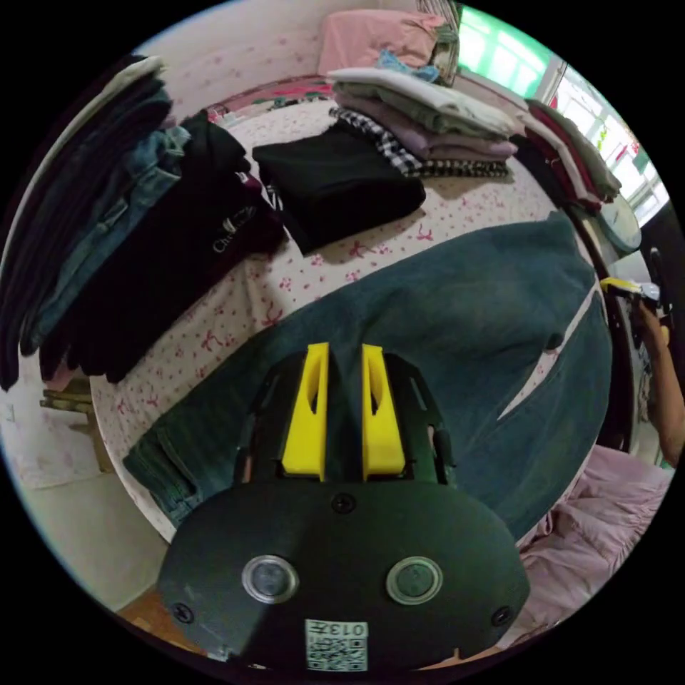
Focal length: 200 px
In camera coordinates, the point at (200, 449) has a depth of 175 mm.
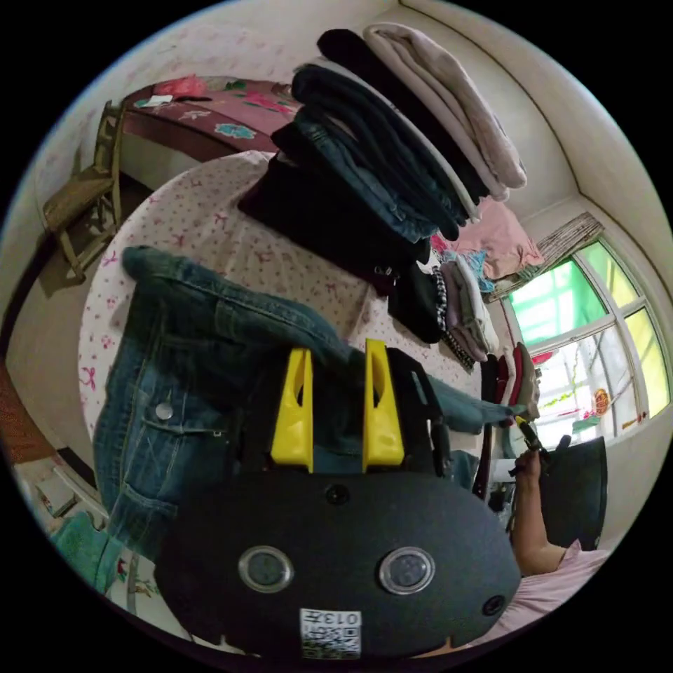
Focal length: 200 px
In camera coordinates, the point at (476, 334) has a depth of 570 mm.
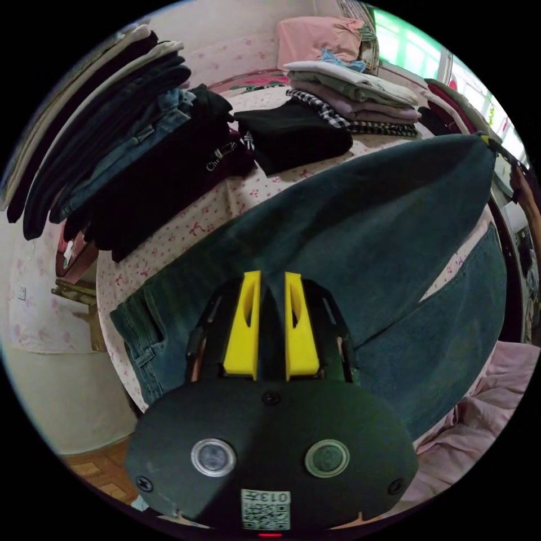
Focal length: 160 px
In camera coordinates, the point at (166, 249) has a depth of 257 mm.
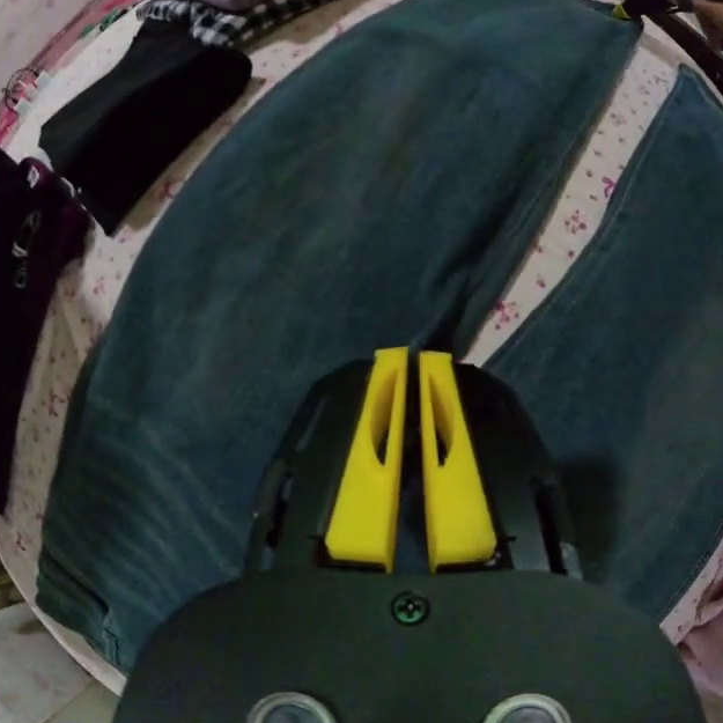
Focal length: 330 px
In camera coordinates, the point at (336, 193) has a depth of 190 mm.
